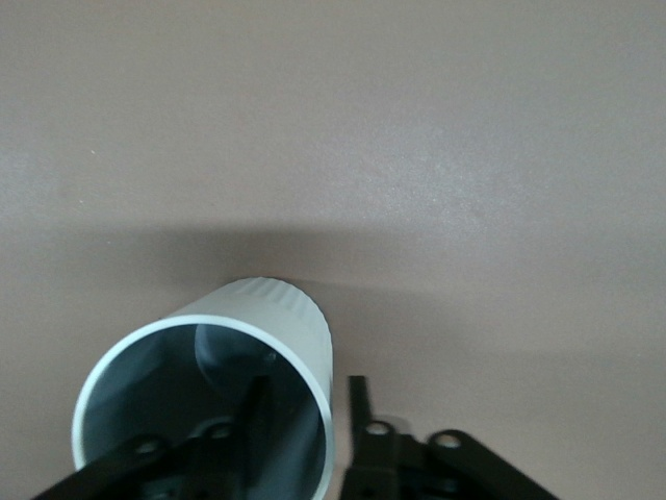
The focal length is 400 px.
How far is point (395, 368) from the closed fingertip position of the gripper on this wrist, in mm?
66

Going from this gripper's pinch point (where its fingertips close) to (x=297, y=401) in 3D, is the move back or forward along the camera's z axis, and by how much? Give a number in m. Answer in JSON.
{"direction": "forward", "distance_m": 0.029}

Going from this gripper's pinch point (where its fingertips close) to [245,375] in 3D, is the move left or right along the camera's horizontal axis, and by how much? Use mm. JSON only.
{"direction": "left", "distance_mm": 37}

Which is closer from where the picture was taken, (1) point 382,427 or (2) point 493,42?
(1) point 382,427

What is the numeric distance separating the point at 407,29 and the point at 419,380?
18.0cm

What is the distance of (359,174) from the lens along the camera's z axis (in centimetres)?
20.6

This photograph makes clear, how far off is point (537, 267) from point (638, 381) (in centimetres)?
8.3

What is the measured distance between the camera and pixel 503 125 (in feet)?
0.662

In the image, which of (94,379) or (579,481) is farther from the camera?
(579,481)

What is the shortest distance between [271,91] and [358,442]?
16.7cm

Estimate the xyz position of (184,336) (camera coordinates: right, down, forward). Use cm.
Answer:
(-7.4, 4.2, 19.7)

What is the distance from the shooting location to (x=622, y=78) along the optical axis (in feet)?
0.651

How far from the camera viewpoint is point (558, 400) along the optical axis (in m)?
0.214

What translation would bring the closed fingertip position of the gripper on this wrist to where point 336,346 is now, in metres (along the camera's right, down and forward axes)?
(0.011, -0.009, 0.050)

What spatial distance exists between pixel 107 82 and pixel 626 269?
28.4cm

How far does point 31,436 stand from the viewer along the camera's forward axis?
0.222m

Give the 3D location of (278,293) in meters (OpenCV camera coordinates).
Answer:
(-0.026, 0.019, 0.185)

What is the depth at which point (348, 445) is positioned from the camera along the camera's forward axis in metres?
0.222

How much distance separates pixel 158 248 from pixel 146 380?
7.3cm

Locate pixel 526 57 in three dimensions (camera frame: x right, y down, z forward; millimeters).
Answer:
(95, -96, 198)

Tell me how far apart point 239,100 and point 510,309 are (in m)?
0.176

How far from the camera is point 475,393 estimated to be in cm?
21.5

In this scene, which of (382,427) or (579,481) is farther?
(579,481)

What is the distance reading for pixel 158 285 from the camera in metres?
0.213

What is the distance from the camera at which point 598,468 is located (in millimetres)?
217
